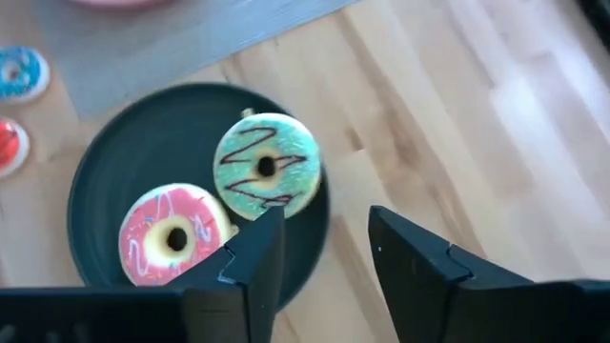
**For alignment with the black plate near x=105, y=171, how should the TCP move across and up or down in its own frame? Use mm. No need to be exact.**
left: 174mm / down: 33mm

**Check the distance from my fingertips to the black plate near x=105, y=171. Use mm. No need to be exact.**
226mm

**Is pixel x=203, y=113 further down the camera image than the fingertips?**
no

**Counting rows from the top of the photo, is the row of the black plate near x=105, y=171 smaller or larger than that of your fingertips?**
smaller

